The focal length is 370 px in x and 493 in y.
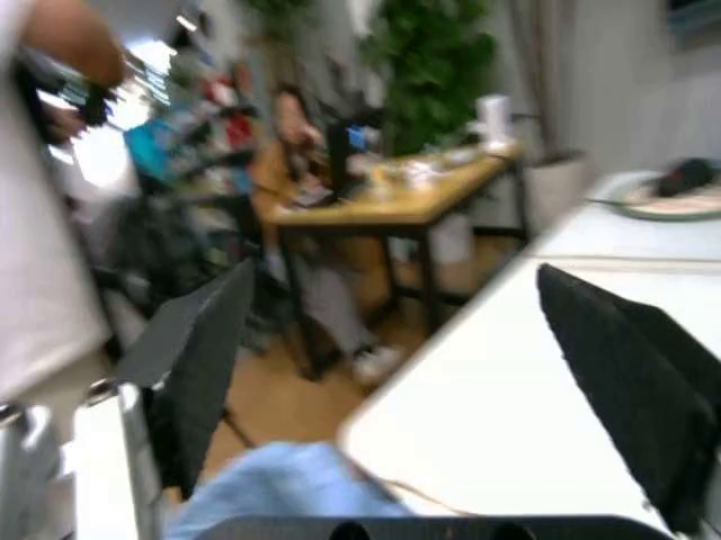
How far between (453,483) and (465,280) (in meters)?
2.265

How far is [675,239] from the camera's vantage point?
1.651 ft

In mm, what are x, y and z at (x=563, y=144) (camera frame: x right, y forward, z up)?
(1344, 2392, 637)

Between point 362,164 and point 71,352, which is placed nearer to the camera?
point 71,352

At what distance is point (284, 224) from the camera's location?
5.572 ft

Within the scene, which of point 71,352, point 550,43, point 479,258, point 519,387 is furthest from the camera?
point 479,258

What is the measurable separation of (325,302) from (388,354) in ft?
1.217

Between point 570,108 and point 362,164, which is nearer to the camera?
point 362,164

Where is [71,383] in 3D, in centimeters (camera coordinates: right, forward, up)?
(-53.1, 66.1, -15.1)

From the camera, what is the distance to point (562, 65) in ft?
7.437

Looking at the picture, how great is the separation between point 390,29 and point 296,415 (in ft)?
6.351

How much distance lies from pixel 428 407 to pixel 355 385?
1.548 m

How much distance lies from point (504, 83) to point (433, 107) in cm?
64.3

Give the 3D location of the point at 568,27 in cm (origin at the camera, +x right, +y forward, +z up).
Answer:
(126.5, 219.7, 112.1)

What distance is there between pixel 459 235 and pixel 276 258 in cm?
135.8

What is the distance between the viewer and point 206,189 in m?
3.232

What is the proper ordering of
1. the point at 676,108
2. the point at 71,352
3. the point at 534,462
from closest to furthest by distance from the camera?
the point at 534,462 → the point at 71,352 → the point at 676,108

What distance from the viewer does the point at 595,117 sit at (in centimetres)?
224.1

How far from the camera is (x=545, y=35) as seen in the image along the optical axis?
6.898ft

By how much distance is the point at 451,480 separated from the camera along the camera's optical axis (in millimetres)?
303

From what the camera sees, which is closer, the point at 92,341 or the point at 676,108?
the point at 92,341

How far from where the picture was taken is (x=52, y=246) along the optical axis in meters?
0.627

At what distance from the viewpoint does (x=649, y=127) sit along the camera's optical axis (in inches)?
81.00
